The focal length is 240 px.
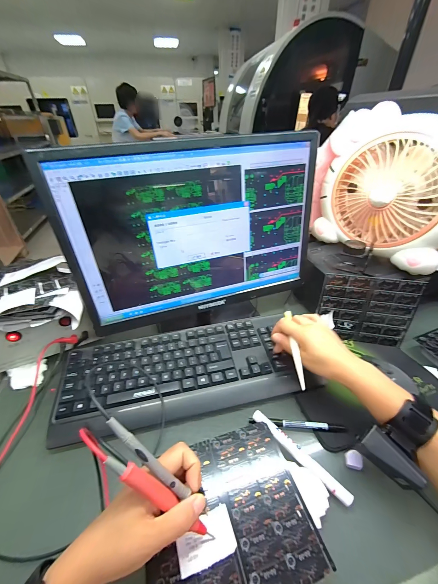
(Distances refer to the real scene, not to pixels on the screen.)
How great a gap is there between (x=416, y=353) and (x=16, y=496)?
706 mm

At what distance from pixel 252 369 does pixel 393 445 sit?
7.96 inches

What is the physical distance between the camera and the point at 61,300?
390mm

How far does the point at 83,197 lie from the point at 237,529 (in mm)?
884

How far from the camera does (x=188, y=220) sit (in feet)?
1.33

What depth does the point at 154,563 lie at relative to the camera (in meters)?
0.23

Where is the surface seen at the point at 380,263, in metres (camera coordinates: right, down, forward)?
(0.351, -0.062, 0.523)

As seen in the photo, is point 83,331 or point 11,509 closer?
point 11,509

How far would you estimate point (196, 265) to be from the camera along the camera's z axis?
17.52 inches

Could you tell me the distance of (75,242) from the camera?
0.36 m

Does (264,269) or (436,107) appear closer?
(264,269)

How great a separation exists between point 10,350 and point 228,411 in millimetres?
398

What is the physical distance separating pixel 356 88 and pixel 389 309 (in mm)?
2578

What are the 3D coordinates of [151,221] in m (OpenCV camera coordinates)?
(-0.109, -0.113, 0.386)

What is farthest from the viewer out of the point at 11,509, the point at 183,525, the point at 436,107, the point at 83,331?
the point at 436,107

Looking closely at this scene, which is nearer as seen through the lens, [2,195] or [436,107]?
[436,107]

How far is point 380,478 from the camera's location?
0.31 m

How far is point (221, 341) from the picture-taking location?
0.45 m

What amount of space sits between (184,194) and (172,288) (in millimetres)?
165

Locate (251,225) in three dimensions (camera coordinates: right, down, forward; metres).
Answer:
(0.061, -0.123, 0.444)

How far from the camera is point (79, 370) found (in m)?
0.41

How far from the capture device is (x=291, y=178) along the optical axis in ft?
1.41

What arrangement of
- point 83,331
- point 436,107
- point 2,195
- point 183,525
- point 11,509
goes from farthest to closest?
1. point 2,195
2. point 436,107
3. point 83,331
4. point 11,509
5. point 183,525
